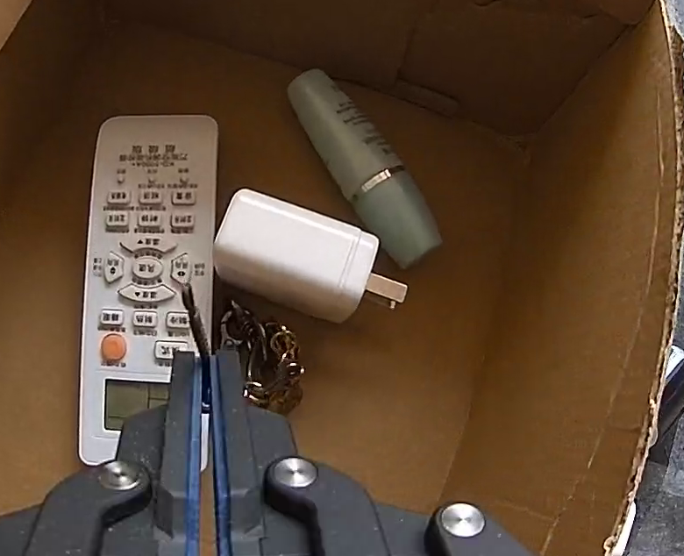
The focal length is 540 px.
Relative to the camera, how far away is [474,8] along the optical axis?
6.71 inches

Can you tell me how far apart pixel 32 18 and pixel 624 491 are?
23.0cm

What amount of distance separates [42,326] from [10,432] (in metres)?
0.046

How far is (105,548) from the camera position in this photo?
0.066 meters

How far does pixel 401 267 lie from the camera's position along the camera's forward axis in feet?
0.669

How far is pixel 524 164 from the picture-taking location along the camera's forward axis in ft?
0.768

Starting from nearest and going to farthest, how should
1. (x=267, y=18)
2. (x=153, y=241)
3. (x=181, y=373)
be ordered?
(x=181, y=373)
(x=153, y=241)
(x=267, y=18)

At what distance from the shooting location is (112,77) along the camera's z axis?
0.212 m

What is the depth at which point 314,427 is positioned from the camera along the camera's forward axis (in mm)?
199

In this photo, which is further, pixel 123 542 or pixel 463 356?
pixel 463 356

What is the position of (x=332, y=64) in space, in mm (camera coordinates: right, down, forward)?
(-1, -91, 222)

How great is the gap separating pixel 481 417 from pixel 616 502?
9.6 centimetres

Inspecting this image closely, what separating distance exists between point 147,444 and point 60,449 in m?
0.120

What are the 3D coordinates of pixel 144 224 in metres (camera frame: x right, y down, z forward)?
(-0.069, -0.018, 0.180)

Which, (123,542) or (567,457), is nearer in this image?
(123,542)

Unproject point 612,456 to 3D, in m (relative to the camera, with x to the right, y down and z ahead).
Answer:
(0.066, 0.042, 0.111)

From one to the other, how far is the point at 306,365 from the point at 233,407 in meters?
0.101

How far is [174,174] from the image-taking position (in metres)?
0.186

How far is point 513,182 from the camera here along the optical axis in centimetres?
23.2

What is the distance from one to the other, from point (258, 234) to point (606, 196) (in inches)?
4.42

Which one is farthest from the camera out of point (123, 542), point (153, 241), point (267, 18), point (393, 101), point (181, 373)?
point (393, 101)

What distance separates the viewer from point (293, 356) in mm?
197

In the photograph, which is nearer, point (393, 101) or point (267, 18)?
point (267, 18)
